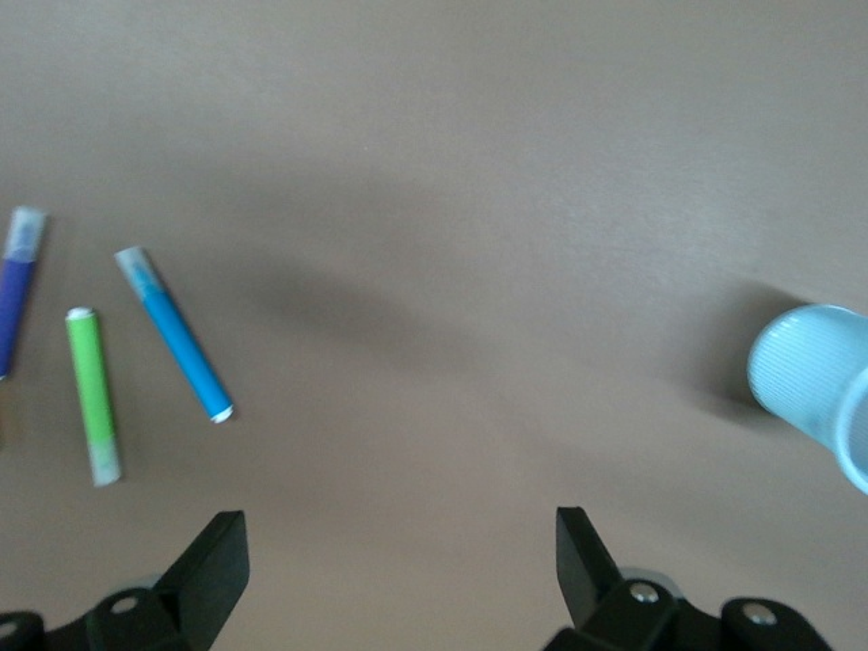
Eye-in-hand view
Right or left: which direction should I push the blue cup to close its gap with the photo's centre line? left
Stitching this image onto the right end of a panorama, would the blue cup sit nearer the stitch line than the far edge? no
